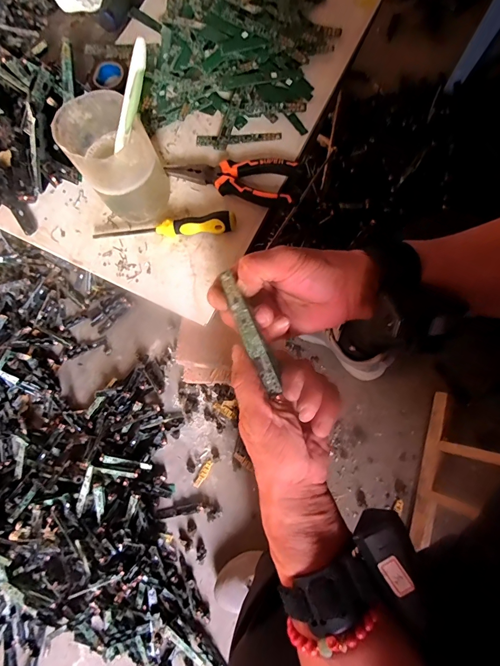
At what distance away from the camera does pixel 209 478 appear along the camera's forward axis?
727 millimetres

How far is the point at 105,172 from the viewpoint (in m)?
0.313

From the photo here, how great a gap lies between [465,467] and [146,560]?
63.1cm

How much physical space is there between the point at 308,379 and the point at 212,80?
379 millimetres

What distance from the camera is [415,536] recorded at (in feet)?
2.220

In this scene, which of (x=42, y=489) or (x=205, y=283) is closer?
(x=205, y=283)

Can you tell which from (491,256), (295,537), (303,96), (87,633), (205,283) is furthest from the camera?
(87,633)

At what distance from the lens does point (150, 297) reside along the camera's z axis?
1.217ft

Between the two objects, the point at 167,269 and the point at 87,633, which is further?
the point at 87,633

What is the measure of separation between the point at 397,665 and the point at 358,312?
0.243 m

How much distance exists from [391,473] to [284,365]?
0.572 meters

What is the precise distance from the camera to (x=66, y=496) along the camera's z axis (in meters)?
0.682

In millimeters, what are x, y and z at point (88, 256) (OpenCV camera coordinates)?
(-178, -84, 386)

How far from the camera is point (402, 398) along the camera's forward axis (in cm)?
72.7

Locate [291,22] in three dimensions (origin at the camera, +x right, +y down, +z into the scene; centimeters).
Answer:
(5.1, -38.0, 42.9)

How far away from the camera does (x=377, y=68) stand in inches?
34.91

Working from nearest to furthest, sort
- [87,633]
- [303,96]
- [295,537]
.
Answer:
[295,537], [303,96], [87,633]

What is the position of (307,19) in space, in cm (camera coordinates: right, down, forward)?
(7.1, -39.2, 43.7)

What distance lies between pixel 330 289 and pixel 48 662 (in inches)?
34.59

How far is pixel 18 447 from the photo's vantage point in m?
0.761

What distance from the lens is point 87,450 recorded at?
721mm

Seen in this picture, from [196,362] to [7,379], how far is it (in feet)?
1.366

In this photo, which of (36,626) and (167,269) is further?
(36,626)
